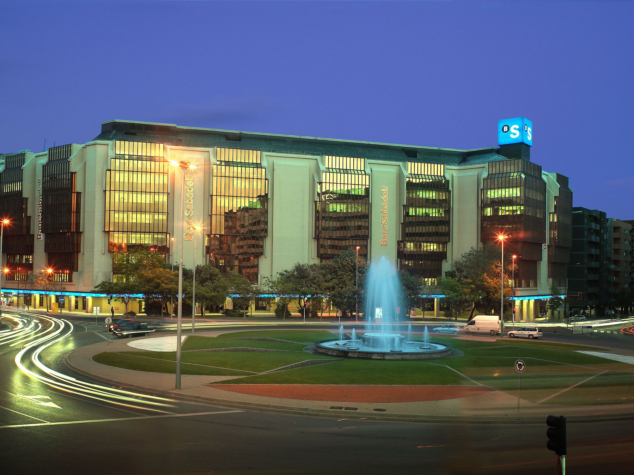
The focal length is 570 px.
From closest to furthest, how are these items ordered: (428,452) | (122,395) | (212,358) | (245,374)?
(428,452) → (122,395) → (245,374) → (212,358)

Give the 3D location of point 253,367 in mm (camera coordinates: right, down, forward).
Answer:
(-3810, 7804, 34123)

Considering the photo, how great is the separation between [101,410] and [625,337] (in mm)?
60954

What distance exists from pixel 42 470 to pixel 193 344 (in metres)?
31.2

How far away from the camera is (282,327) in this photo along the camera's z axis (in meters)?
69.6

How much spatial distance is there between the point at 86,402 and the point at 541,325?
222 ft

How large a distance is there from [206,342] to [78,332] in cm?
1850

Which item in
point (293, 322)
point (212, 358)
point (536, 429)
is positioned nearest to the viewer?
point (536, 429)

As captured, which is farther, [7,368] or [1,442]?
[7,368]

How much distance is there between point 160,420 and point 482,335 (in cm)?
4566

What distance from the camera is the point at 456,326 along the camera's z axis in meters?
64.3

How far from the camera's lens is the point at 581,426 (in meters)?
20.7

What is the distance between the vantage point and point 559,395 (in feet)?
86.4

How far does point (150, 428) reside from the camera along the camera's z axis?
64.6 ft

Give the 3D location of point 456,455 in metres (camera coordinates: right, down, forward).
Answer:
(4.08, 6.38, 16.46)

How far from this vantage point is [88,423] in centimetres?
2023

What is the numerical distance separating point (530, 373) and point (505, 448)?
56.9 feet

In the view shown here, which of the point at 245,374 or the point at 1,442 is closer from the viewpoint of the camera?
the point at 1,442

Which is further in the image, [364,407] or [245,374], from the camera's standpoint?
[245,374]

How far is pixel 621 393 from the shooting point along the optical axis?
88.5ft

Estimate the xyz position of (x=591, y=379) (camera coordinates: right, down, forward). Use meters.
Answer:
(15.29, 7.90, 31.20)

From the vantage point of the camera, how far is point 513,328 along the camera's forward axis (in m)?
61.8

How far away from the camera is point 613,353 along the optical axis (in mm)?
44986
